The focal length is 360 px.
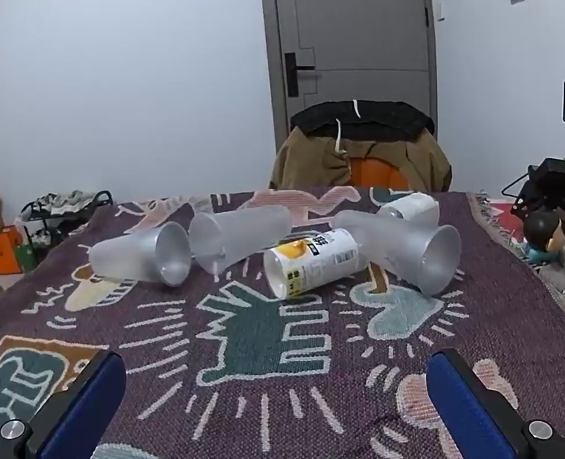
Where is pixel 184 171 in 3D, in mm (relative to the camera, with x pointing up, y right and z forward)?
(329, -549, 1969)

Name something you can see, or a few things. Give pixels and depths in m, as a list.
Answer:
- patterned woven cloth (270, 374): 0.317 m
- frosted cup (141, 254): 0.447 m
- white-and-yellow printed cup (311, 263): 0.412 m
- small white cup (410, 209): 0.510 m

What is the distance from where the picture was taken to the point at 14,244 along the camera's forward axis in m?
2.093

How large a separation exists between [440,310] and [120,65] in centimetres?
200.2

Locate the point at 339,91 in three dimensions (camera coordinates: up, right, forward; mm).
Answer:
(722, 297, 1776)

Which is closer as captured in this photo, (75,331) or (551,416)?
(551,416)

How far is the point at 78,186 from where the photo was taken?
2013 millimetres

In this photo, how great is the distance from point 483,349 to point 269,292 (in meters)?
0.263

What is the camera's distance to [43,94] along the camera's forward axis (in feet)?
5.787

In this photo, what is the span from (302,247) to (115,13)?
1.947 m

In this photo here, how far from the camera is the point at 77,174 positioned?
198.1cm

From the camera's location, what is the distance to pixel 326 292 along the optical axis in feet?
1.437

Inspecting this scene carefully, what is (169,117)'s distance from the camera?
1.844 meters

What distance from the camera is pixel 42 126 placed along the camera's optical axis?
1849 mm

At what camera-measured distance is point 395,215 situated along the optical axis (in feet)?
1.677

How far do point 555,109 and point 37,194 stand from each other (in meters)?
2.769

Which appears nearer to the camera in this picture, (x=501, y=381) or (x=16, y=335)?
(x=501, y=381)

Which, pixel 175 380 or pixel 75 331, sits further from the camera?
pixel 75 331
